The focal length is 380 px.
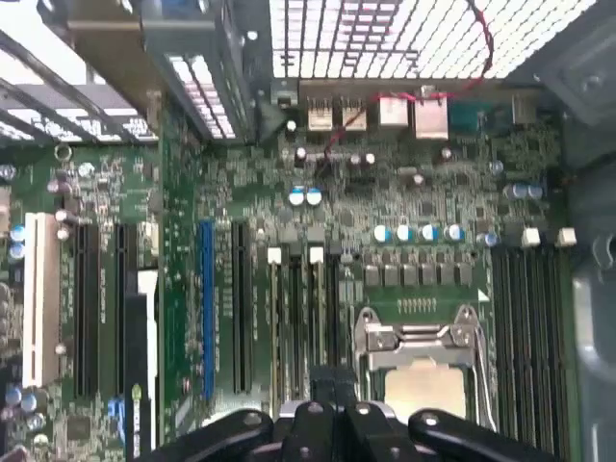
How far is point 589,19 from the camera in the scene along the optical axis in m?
0.135

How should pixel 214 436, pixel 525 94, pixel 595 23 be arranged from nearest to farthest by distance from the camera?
1. pixel 214 436
2. pixel 595 23
3. pixel 525 94

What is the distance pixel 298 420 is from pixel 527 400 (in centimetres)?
16.6

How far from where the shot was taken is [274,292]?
0.204 meters

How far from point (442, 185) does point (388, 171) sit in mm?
32

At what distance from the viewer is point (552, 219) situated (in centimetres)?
21.7

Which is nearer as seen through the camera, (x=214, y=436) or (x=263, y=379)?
(x=214, y=436)

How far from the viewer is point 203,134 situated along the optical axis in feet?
0.626

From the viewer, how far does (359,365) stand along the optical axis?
20.5 cm

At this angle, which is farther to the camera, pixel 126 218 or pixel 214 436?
pixel 126 218

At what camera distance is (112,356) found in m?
0.200

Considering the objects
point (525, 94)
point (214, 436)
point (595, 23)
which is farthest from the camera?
point (525, 94)

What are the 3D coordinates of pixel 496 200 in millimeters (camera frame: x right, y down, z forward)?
(108, -21, 216)

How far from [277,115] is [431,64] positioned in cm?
8.1

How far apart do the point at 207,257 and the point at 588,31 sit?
18.7 centimetres

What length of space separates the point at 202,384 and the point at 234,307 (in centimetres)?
4.1

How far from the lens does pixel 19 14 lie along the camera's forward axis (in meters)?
0.102

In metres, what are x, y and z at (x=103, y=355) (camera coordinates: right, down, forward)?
(-0.107, 0.063, 0.200)

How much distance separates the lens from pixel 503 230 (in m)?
0.214

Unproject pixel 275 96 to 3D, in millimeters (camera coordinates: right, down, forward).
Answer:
(-15, -69, 187)

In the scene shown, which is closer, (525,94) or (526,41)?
(526,41)

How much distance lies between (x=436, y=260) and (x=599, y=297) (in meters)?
0.089

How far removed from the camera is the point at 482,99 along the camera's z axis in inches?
7.87
